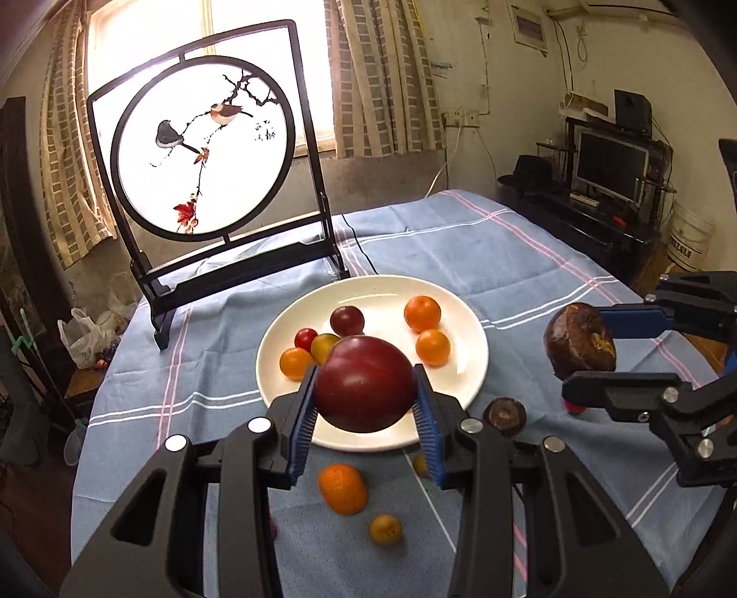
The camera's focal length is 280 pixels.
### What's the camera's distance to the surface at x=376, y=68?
72.1 centimeters

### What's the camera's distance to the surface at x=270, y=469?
6.4 centimeters

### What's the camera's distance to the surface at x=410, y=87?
79.6 centimeters

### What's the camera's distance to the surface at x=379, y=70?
72.8 centimeters

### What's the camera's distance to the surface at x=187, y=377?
32.4 centimeters

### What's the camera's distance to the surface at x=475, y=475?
5.8 centimeters

